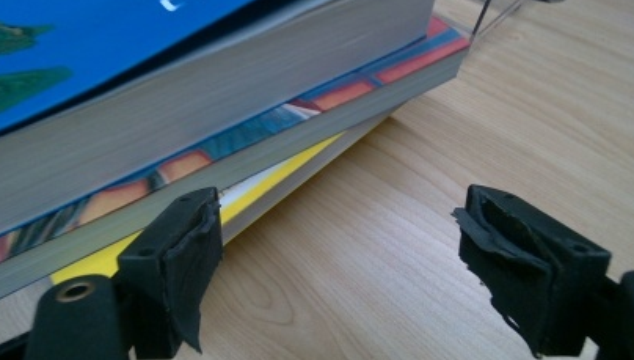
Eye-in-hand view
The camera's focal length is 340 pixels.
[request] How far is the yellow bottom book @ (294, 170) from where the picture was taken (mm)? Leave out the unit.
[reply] 150
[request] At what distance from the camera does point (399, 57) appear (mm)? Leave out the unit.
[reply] 166
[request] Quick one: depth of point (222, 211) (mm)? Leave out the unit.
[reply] 137
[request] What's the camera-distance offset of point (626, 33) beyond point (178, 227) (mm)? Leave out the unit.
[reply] 230
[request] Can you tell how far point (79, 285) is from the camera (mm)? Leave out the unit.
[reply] 62
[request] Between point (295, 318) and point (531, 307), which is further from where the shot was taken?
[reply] point (295, 318)
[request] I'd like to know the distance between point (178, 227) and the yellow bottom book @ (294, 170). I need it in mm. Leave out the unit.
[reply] 79
